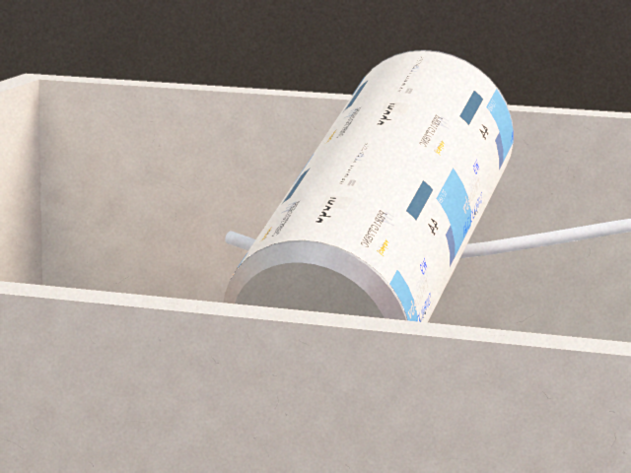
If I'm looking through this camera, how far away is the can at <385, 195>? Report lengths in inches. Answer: 25.0
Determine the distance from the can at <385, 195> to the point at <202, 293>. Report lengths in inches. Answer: 8.3
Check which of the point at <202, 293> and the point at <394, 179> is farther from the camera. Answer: point at <202, 293>
